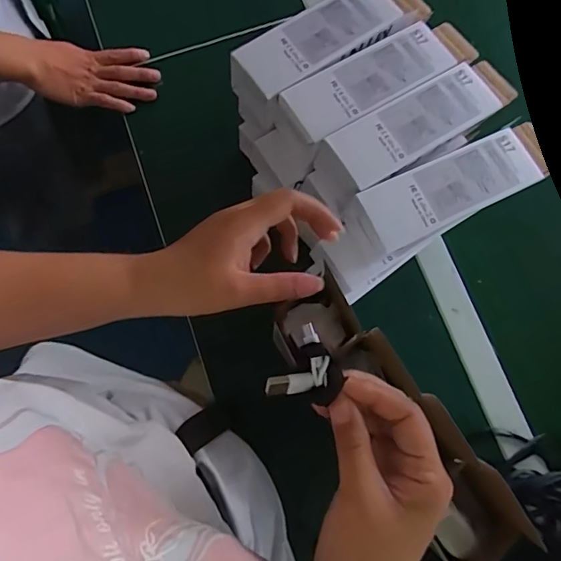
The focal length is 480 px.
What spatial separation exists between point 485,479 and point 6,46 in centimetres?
66.7

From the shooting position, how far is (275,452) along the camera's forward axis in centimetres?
45.4

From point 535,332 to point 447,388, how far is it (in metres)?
0.13

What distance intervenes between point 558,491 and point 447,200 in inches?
13.96

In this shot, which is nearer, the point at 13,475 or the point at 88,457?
the point at 13,475

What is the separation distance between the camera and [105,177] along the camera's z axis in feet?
4.79

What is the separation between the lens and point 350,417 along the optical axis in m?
0.27

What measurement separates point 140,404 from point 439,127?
0.37 m

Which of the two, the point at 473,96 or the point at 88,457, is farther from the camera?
the point at 473,96

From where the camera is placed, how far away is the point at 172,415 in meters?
0.39

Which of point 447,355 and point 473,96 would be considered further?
point 447,355

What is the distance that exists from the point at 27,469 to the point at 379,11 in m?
0.51

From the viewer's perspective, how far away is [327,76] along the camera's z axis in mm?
471

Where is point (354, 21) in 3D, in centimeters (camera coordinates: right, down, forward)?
(7.6, -26.6, 49.5)

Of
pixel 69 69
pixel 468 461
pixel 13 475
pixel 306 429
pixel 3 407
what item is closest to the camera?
pixel 13 475

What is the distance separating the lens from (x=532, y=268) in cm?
58.6

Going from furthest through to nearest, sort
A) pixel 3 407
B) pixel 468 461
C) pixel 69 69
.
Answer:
pixel 69 69
pixel 468 461
pixel 3 407

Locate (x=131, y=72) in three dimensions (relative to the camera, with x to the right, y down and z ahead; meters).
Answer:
(-0.206, -0.287, 0.665)

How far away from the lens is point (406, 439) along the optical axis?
26.9 cm

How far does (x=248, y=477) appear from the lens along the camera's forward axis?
39.0 centimetres

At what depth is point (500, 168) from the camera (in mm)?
450

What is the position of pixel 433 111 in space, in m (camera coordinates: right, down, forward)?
(0.148, -0.163, 0.465)

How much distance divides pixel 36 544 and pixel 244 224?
0.22m
